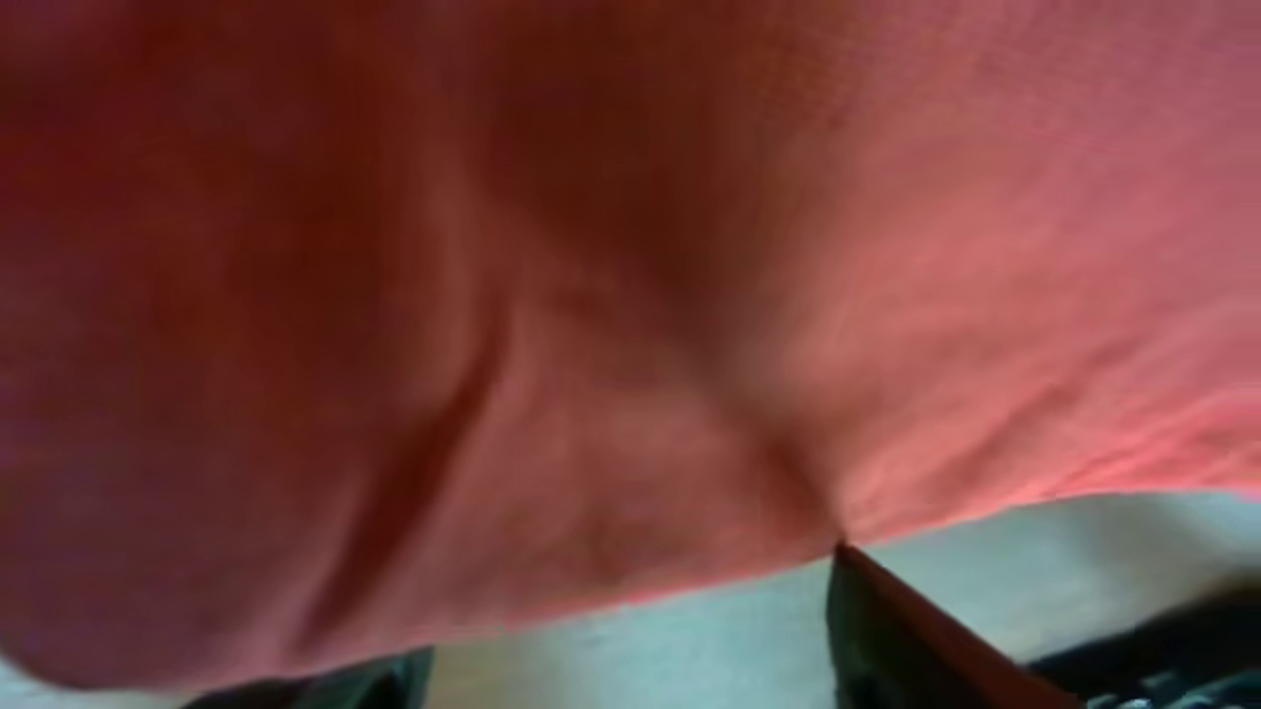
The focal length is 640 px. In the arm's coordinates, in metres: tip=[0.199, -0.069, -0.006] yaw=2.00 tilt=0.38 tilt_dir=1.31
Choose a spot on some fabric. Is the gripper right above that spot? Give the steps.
Fabric: at (548, 298)
Going straight down, the gripper lands at: (609, 528)
Offset right in the image ≈ -0.006 m
Offset up in the image ≈ 0.045 m
Image right, in the arm's axes = (cos(yaw), sin(yaw)) = (cos(2.00), sin(2.00)) = (-0.416, 0.909)
Image up, in the arm's axes = (-sin(yaw), cos(yaw)) = (-0.909, -0.416)
Move = offset right × image right + offset up × image up = -0.006 × (-0.416, 0.909) + 0.045 × (-0.909, -0.416) = (-0.038, -0.024) m
Goal = tip + move = (0.199, -0.069) + (-0.038, -0.024) = (0.161, -0.093) m
Distance to move = √((-0.038)² + (-0.024)²) = 0.045 m
Lined up (within 0.02 m)? 0.045 ≥ 0.02, so no
